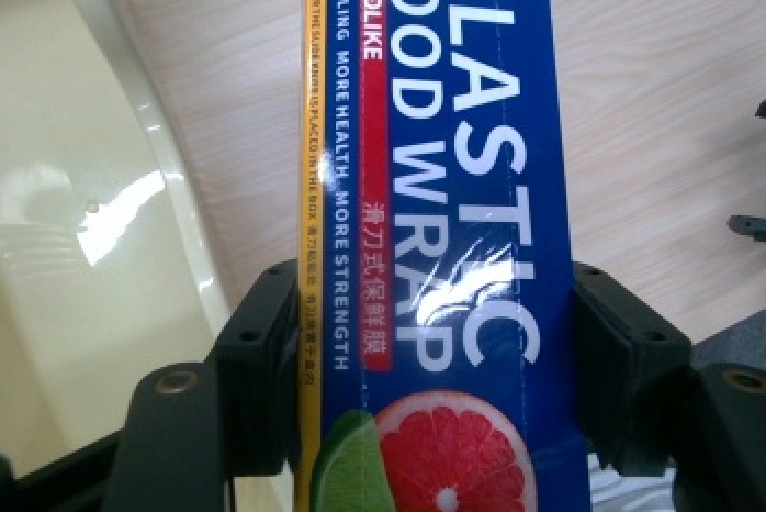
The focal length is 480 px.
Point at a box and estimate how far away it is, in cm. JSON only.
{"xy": [444, 444], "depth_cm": 8.1}
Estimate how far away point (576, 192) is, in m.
0.389
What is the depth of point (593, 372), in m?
0.083
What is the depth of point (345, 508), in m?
0.076
